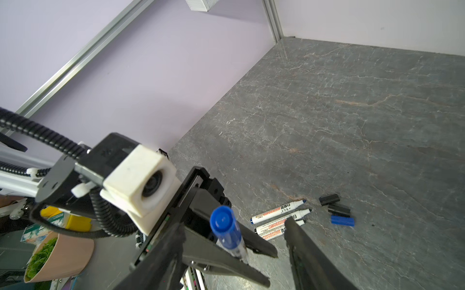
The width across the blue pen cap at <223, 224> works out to 0.6 inches.
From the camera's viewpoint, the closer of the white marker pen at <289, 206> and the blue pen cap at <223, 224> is the blue pen cap.
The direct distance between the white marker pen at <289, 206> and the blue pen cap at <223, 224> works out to 11.2 inches.
